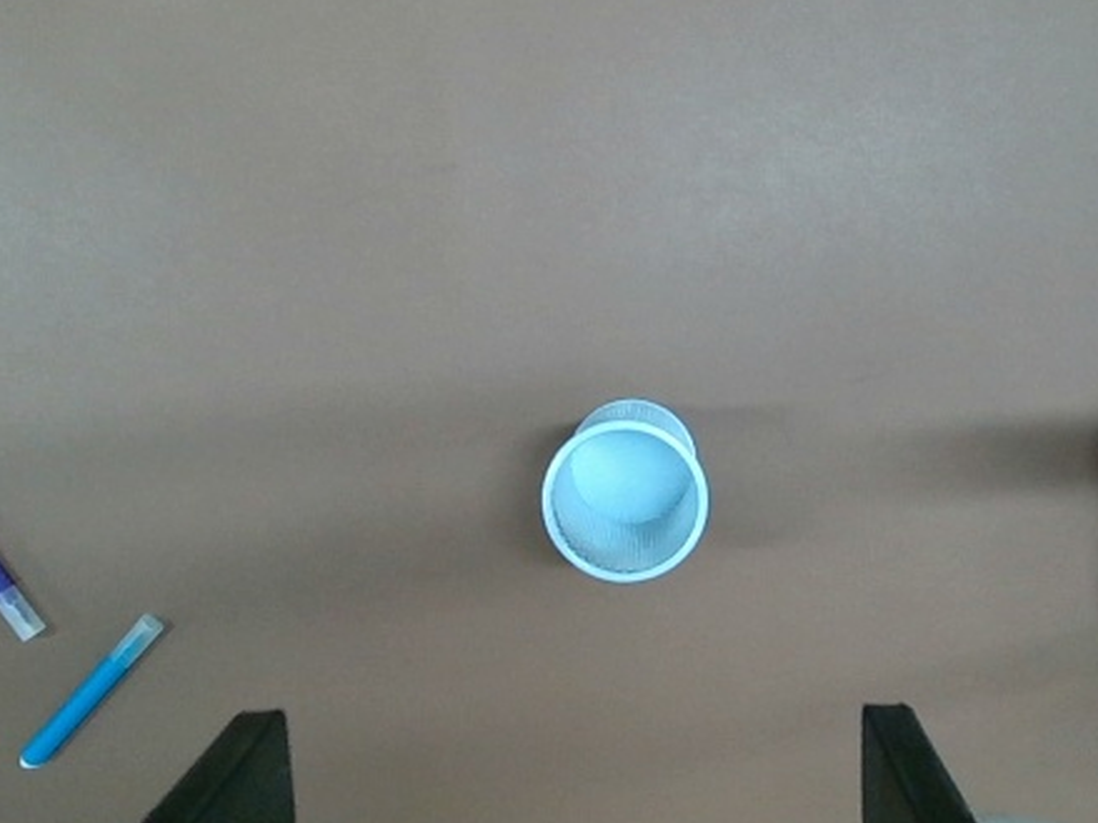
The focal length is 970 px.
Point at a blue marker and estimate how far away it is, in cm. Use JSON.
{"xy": [96, 691], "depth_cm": 63.0}
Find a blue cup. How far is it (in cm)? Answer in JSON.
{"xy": [626, 491], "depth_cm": 60.2}
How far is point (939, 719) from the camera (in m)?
0.63
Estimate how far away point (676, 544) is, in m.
0.55
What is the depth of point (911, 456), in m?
0.61
